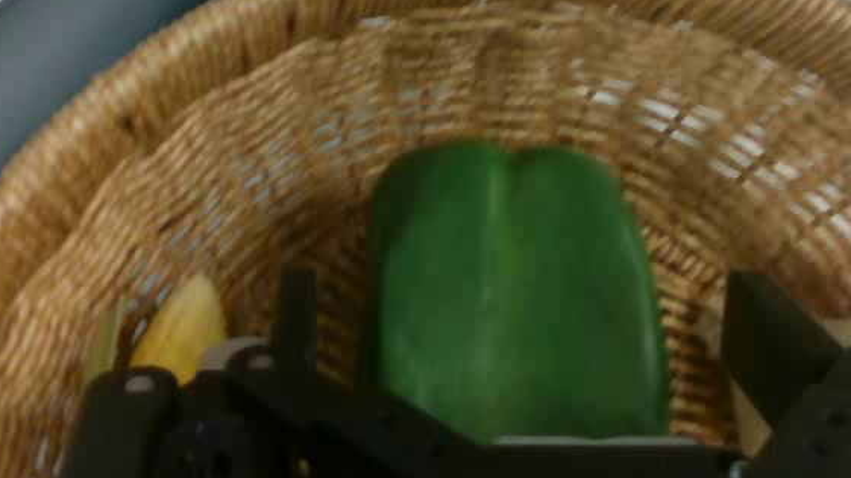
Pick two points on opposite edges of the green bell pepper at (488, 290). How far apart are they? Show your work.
Physical span ≈ 5.7 cm
Edge pixels: (373, 295), (654, 285)
Apparent span = sqrt((654 - 373)^2 + (295 - 285)^2) = 281 px
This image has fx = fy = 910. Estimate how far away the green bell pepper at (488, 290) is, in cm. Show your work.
Depth = focal length * physical span / apparent span = 910 * 5.7 / 281 = 18.5 cm
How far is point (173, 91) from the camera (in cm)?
19.7
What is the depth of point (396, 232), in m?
0.196
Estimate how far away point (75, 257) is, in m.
0.201
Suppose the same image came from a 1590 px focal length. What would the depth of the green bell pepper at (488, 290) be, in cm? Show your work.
Depth = focal length * physical span / apparent span = 1590 * 5.7 / 281 = 32.3 cm
